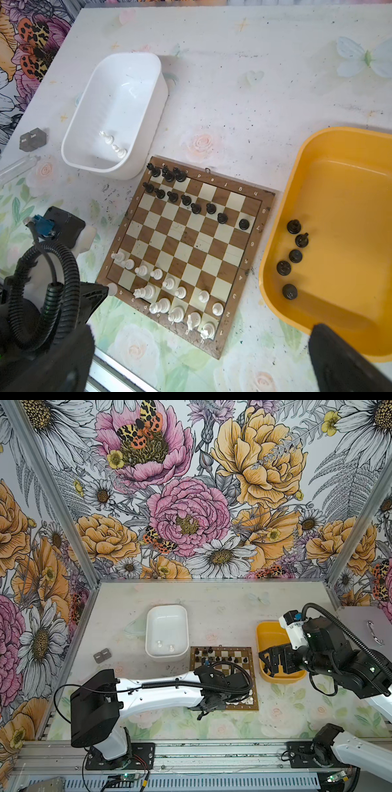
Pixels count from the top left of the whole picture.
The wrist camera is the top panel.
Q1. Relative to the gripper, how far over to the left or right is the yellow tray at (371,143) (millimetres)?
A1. right by 227 millimetres

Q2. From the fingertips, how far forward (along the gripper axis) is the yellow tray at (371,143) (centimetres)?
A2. 23.2 centimetres

